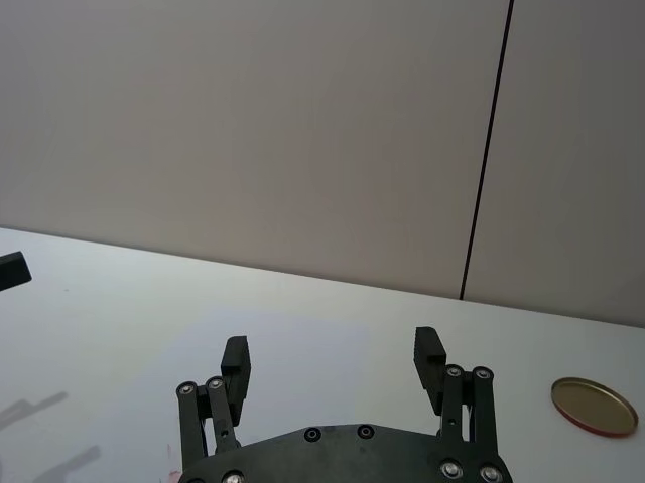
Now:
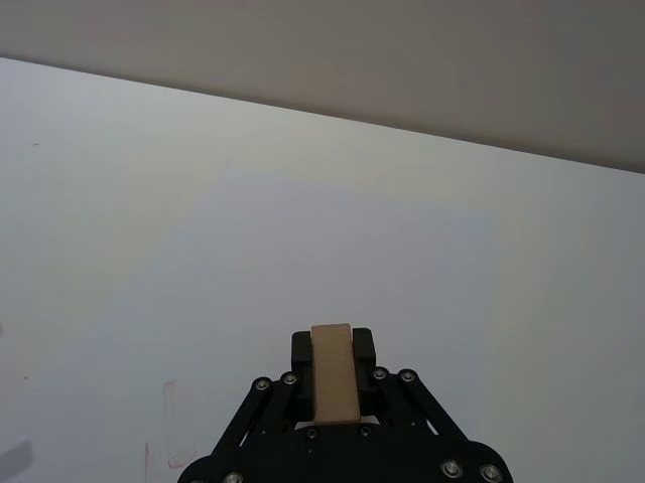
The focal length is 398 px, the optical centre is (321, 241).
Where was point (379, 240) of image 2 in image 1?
[302, 340]
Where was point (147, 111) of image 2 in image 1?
[148, 268]
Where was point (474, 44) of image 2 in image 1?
[352, 232]
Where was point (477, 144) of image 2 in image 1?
[362, 286]
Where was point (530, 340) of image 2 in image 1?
[382, 384]
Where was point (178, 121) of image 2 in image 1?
[171, 275]
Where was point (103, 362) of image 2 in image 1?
[136, 410]
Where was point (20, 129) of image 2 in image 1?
[55, 281]
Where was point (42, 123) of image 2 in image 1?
[71, 276]
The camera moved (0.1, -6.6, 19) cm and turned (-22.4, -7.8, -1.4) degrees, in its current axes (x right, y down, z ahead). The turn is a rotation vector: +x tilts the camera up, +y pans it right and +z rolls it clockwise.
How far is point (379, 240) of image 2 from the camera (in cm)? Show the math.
Match in image 1: (302, 340)
Lens distortion: small
With the camera's turn undone = (302, 340) rotated by (22.4, 7.8, 1.4) degrees = (356, 182)
Parallax in y = 182 - 240 = -58 px
Pixels from centre = 182 - 241 = -59 px
Depth = (focal length * move down - pixels from centre * move ahead) / parallax = (398 * (-6.6) - (-59) * 19) / (-58) = (-2626.8 - (-1121)) / (-58) = -1505.8 / (-58) = 26.0 cm
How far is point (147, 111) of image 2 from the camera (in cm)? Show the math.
Match in image 1: (148, 268)
Lens distortion: small
With the camera's turn undone = (148, 268) rotated by (22.4, 7.8, 1.4) degrees = (204, 106)
Parallax in x = 204 - 147 = 57 px
Pixels from centre = 204 - 321 = -117 px
Depth = (focal length * move right - pixels from centre * move ahead) / parallax = (398 * 0.1 - (-117) * 19) / 57 = (39.8 - (-2223)) / 57 = 2262.8 / 57 = 39.7 cm
